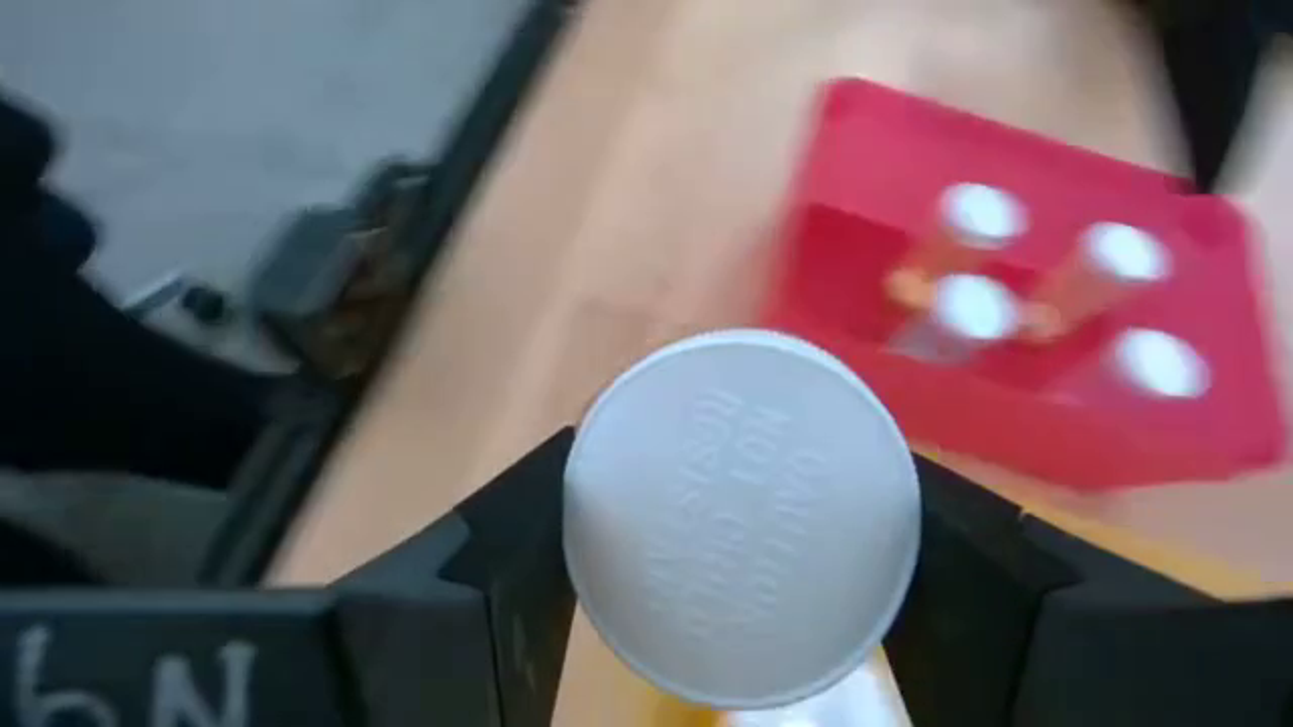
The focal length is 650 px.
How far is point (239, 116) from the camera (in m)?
1.14
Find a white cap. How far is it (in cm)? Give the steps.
Position in the image: (742, 493)
Endpoints: (566, 518), (918, 518)
Span in pixels = 918 - 566 = 352 px
Actual span ~ 4.3 cm
Distance = focal length * actual span / span in pixels = 650 * 4.3 / 352 = 7.9 cm
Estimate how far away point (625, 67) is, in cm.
36.1
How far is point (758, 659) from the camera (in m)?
0.07
